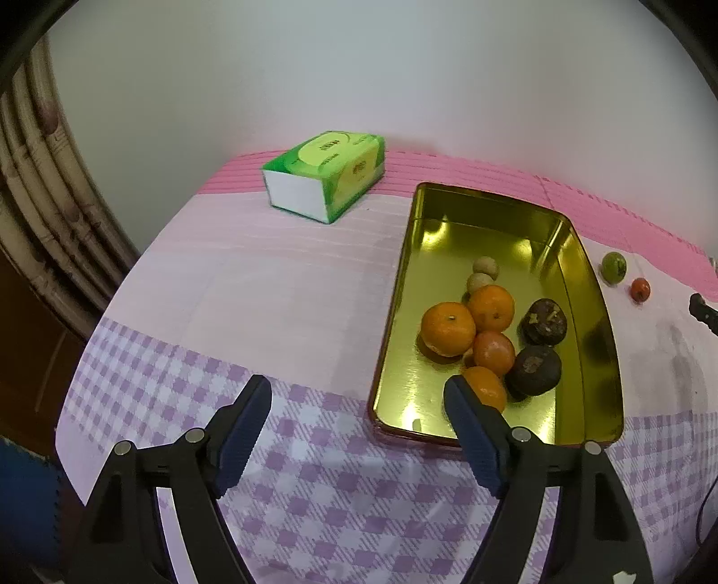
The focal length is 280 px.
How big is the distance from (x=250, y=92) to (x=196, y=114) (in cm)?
14.4

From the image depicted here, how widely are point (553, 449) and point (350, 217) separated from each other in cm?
29.2

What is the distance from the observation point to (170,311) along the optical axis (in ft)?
0.797

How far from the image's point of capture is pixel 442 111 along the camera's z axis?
34.0 cm

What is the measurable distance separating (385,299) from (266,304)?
0.105 meters

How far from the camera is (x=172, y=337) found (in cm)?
22.4

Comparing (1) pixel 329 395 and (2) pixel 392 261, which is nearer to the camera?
(1) pixel 329 395

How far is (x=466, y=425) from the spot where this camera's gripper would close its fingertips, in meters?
0.060

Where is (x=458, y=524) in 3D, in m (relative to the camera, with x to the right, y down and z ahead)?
(0.065, 0.141, 0.128)

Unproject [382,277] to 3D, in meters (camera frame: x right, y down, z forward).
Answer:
(0.022, -0.025, 0.251)

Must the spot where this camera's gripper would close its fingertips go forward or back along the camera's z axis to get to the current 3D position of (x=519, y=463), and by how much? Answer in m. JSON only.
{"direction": "back", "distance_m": 0.074}

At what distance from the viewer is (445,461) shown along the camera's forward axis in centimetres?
15.6

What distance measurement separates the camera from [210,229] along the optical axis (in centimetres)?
31.9

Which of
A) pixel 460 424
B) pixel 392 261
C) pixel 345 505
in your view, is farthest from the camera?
pixel 392 261

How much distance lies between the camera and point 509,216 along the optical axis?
0.258 m

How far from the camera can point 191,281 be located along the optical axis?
0.265 m

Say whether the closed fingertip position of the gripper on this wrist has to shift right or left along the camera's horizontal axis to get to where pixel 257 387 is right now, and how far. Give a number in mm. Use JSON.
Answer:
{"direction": "left", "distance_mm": 37}

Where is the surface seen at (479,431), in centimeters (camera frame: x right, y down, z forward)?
(3.8, 4.0, 7.5)

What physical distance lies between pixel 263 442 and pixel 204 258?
0.723 ft

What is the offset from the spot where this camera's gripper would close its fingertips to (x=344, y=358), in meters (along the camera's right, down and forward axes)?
(-0.009, 0.006, 0.076)

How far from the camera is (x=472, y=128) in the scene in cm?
34.7

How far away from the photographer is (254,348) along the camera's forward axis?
214mm

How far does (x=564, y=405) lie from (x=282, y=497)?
0.221m

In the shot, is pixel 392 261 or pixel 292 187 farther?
pixel 292 187

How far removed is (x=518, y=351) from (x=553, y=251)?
0.149 metres

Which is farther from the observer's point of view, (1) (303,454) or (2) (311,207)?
(2) (311,207)

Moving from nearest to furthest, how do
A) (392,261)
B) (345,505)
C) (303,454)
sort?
(345,505) < (303,454) < (392,261)
